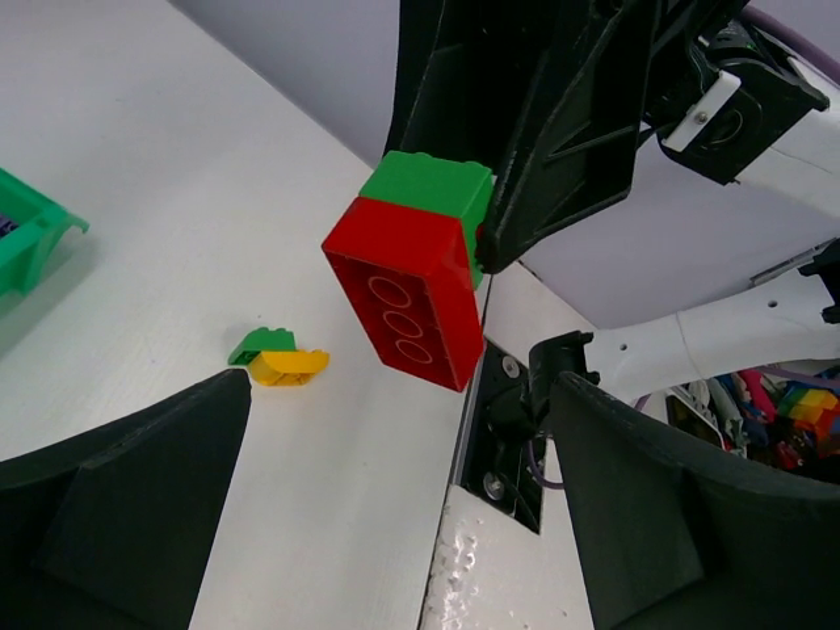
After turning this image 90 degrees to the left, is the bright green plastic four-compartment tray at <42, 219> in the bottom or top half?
bottom
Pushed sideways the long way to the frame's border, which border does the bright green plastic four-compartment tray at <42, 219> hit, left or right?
right
